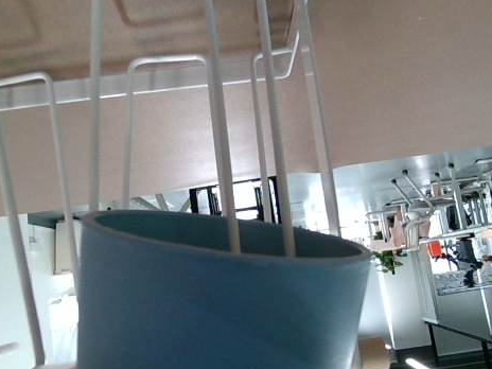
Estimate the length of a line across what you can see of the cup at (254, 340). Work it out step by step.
Real size ≈ 6.3 cm
Edges: (79, 337), (355, 342)
Size in the image = √((355 - 79)² + (342 - 337)²) = 276 px
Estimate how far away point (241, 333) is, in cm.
7.7
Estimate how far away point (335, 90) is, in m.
0.314
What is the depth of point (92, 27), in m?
0.182
